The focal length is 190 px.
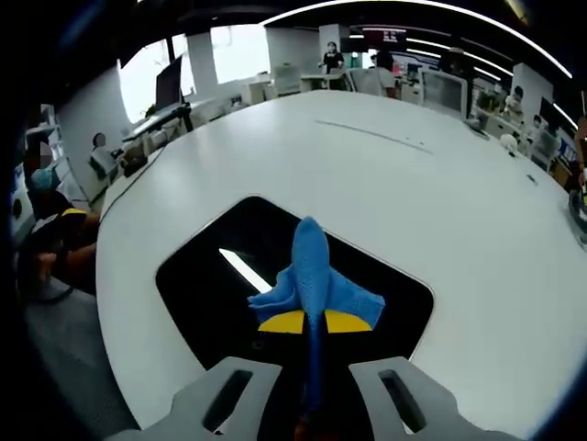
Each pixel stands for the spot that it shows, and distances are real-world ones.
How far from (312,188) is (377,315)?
0.17 metres

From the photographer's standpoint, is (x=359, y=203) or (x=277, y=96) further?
(x=277, y=96)

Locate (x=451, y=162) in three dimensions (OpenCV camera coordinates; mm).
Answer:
(284, -121, 282)

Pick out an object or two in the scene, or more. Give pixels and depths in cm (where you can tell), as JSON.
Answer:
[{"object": "round white table", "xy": [440, 193], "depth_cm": 21.8}, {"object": "blue cloth", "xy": [314, 270], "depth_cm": 11.9}, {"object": "mirror", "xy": [210, 276]}]

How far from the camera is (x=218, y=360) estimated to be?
0.10 meters

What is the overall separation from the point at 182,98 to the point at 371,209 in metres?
0.89

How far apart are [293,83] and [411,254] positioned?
360.5 centimetres

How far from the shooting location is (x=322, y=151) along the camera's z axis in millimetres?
313

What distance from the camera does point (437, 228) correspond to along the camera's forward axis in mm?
178

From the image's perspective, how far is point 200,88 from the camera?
3264mm

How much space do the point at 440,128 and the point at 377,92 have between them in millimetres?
1452

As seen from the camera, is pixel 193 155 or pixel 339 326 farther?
pixel 193 155

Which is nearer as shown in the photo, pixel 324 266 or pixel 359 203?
pixel 324 266

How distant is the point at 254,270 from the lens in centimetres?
15.7

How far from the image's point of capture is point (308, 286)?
0.11 m

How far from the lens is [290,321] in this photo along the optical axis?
9.3 cm

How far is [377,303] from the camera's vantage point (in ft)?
0.37

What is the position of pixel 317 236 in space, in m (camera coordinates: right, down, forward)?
(0.009, 0.008, 0.132)
